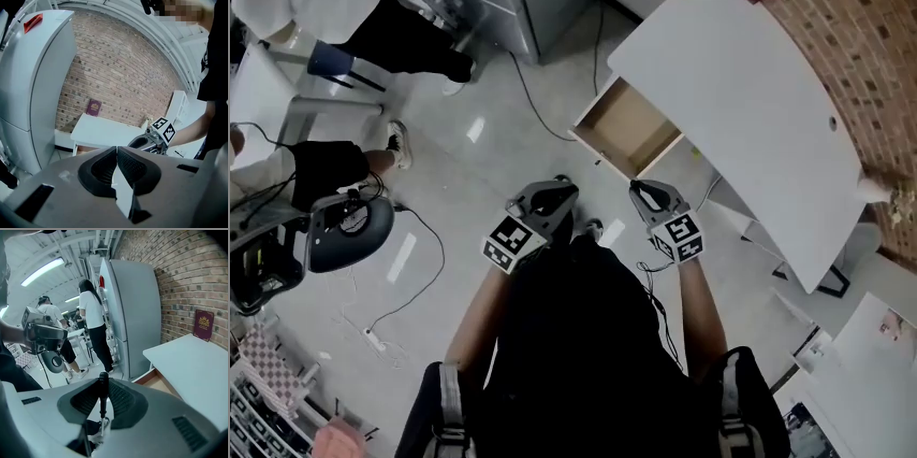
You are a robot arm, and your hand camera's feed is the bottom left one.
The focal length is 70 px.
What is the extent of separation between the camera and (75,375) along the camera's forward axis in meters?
1.199

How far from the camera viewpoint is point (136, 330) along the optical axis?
2.257 ft

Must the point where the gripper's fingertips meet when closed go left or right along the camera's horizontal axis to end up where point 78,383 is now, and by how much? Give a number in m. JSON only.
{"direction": "left", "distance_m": 0.029}

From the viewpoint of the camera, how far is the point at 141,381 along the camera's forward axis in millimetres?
428

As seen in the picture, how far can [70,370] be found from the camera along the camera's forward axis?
4.266 ft

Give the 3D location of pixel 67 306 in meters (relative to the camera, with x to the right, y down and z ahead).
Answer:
(-2.444, -2.062, 2.834)

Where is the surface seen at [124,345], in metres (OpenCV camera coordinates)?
(0.117, 0.012, 0.720)

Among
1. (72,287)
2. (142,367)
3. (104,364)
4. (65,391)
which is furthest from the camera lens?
(72,287)

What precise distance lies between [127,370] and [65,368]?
3.522 feet

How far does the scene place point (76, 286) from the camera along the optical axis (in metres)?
2.195

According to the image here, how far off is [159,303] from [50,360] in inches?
58.07

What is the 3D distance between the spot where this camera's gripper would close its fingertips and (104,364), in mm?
1067

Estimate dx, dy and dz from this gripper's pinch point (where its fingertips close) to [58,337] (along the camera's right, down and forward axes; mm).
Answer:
(-126, -72, 40)

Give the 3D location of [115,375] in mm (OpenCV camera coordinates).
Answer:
(28, 553, 1128)

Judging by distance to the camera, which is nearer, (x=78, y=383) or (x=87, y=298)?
(x=78, y=383)

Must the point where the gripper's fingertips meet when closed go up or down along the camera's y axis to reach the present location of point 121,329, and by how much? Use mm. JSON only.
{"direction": "up", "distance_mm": 198}

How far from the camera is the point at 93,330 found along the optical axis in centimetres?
89.0

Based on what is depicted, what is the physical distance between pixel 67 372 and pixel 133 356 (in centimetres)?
122.5

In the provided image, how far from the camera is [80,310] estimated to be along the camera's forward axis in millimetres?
759

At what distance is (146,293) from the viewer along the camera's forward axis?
561mm

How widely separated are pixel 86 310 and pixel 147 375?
929mm

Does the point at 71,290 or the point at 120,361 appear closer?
the point at 120,361

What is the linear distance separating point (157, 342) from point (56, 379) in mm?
2059

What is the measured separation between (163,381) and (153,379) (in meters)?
0.073

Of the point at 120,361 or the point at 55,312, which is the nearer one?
the point at 55,312

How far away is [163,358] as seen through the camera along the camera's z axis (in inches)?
12.29

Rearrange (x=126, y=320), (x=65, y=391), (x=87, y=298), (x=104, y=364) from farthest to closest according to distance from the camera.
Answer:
(x=104, y=364) > (x=87, y=298) > (x=126, y=320) > (x=65, y=391)
